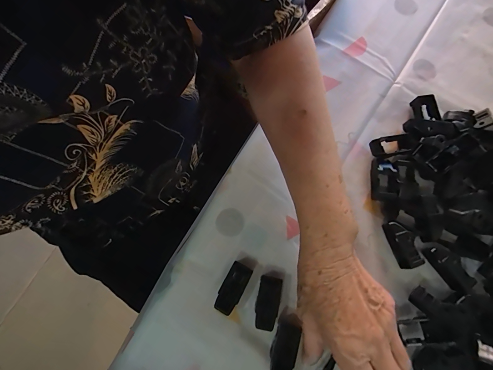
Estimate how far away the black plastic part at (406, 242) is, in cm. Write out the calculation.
Opposite edges: (393, 221), (414, 268)
Actual span ≈ 5.5 cm
Apparent span = √((414 - 393)² + (268 - 221)²) = 51 px
Focal length ≈ 270 px
Distance = focal length · actual span / apparent span = 270 · 5.5 / 51 = 29.1 cm
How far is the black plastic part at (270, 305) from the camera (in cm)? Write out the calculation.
Opposite edges: (270, 273), (260, 329)
Actual span ≈ 6.0 cm
Apparent span = √((270 - 260)² + (329 - 273)²) = 57 px
Distance = focal length · actual span / apparent span = 270 · 6.0 / 57 = 28.4 cm
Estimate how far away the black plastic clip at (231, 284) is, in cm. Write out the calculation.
Opposite edges: (244, 264), (220, 312)
Actual span ≈ 5.6 cm
Apparent span = √((244 - 220)² + (312 - 264)²) = 54 px
Distance = focal length · actual span / apparent span = 270 · 5.6 / 54 = 28.0 cm
